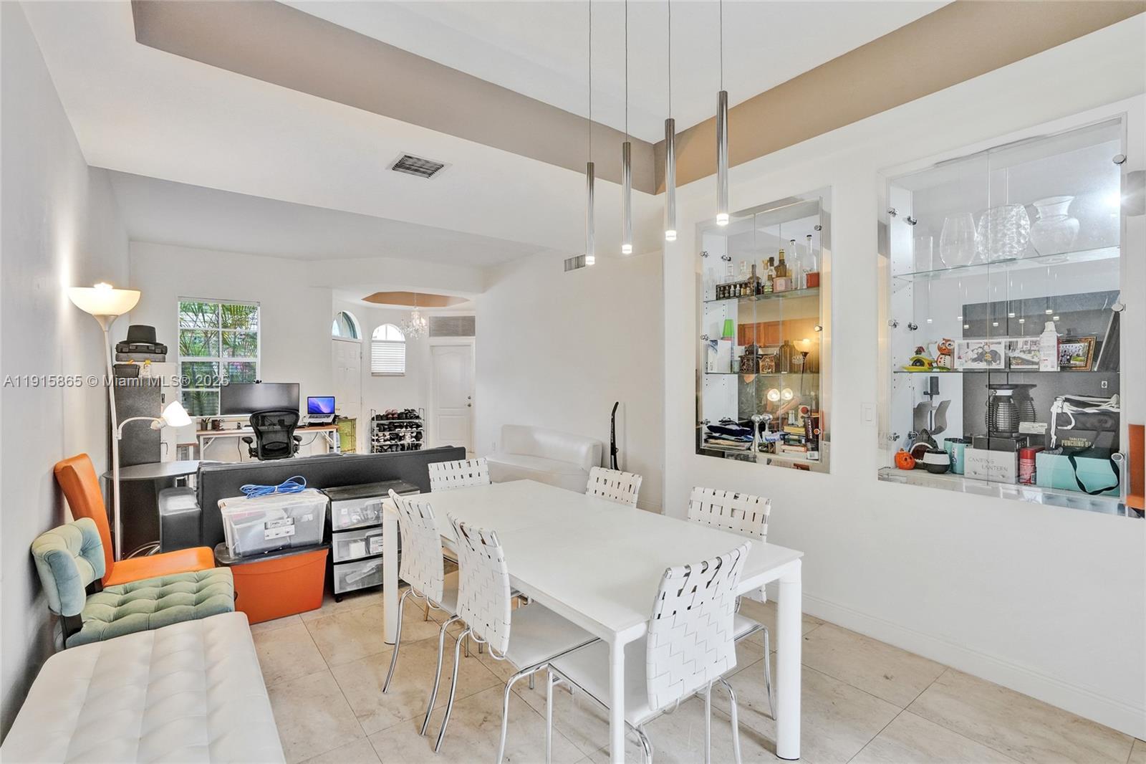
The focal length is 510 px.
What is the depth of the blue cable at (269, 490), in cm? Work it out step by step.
Edge pixels: (241, 493), (306, 482)
Real size ≈ 42.3 cm
Size in the image = √((306 - 241)² + (493 - 482)²) = 66 px
Depth = focal length · real size / size in the image = 510 · 42.3 / 66 = 326.9 cm
